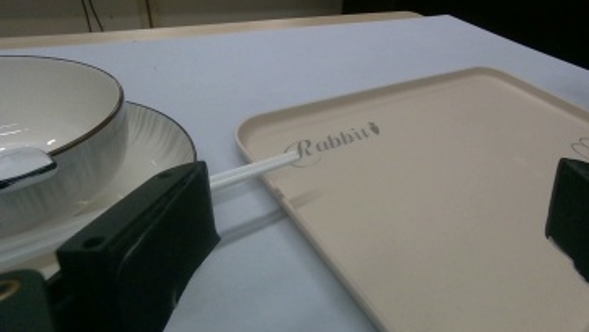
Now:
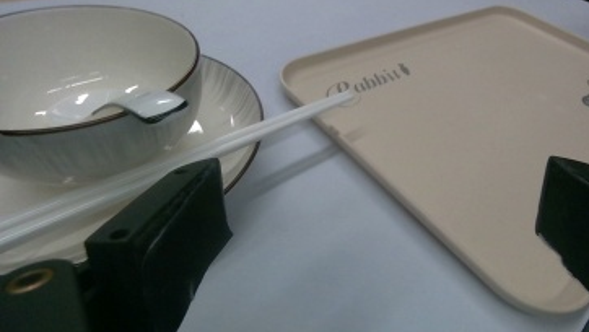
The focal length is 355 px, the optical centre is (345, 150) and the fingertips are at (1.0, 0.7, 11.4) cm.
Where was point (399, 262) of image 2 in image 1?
out of view
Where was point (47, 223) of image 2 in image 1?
out of view
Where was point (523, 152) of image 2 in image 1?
[493, 221]
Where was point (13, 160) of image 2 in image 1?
out of view
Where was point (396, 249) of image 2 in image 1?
out of view
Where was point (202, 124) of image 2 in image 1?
[125, 178]
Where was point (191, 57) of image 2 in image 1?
[113, 105]
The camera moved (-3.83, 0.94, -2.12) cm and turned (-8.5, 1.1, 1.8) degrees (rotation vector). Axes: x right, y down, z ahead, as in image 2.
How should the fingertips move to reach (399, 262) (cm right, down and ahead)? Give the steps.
Match in image 1: out of view, so can't triangulate
Estimated depth ≈ 19.6 cm
Right of the camera = (x − centre x) × depth ÷ focal length = (399 − 345) × 19.6 ÷ 355 = 3.0 cm
Down from the camera = (y − centre y) × depth ÷ focal length = (262 − 150) × 19.6 ÷ 355 = 6.2 cm
Offset = (right, down, depth) − fingertips = (3.0, 6.2, 19.6) − (1.0, 0.7, 11.4) = (2.0, 5.5, 8.2) cm
Between the fingers? no
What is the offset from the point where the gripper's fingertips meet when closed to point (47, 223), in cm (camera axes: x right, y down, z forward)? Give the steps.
Match in image 1: out of view, so can't triangulate
Estimated depth ≈ 15.1 cm
Right of the camera ≈ -12.8 cm
Down from the camera ≈ 3.2 cm
Offset = (right, down, depth) − fingertips = (-12.8, 3.2, 15.1) − (1.0, 0.7, 11.4) = (-13.8, 2.5, 3.7) cm
Between the fingers? no
